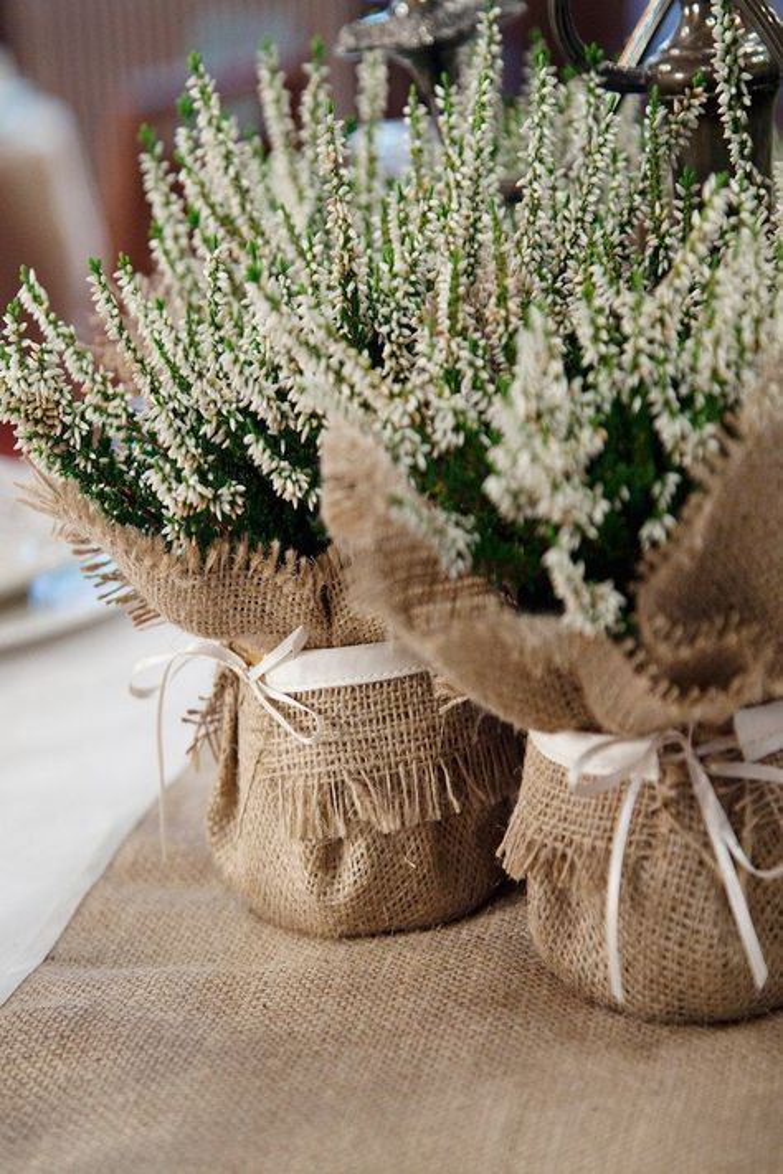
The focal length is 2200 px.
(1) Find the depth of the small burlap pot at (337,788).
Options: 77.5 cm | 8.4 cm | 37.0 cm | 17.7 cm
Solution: 77.5 cm
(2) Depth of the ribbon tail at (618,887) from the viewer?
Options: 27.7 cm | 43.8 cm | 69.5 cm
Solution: 69.5 cm
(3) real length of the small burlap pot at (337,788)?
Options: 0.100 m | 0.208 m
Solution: 0.208 m
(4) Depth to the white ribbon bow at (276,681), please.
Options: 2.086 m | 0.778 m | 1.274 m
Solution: 0.778 m
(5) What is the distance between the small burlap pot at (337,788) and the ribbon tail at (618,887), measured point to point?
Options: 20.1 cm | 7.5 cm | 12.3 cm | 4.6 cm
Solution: 12.3 cm
